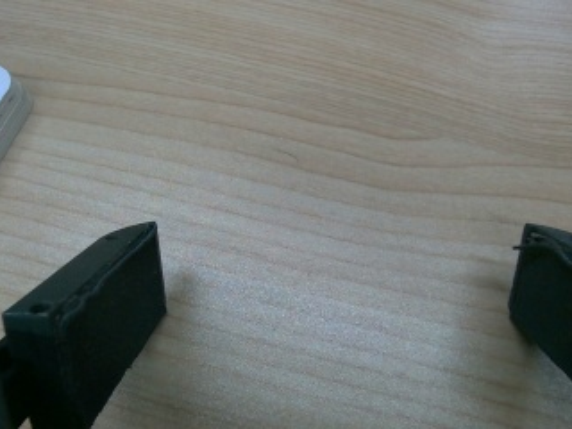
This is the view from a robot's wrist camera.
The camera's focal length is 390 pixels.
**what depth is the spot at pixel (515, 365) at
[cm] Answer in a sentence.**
From the viewpoint of this photo, the spot at pixel (515, 365) is 8.9 cm away.

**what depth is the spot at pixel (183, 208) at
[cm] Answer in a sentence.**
From the viewpoint of this photo, the spot at pixel (183, 208) is 11.2 cm away.

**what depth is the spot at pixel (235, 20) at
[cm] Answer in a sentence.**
From the viewpoint of this photo, the spot at pixel (235, 20) is 14.6 cm away.

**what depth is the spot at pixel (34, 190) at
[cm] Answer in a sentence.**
From the viewpoint of this photo, the spot at pixel (34, 190) is 11.6 cm away.

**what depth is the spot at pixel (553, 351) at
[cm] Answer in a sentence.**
From the viewpoint of this photo, the spot at pixel (553, 351) is 7.1 cm away.

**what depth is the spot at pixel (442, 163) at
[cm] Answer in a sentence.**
From the viewpoint of this photo, the spot at pixel (442, 163) is 11.5 cm away.

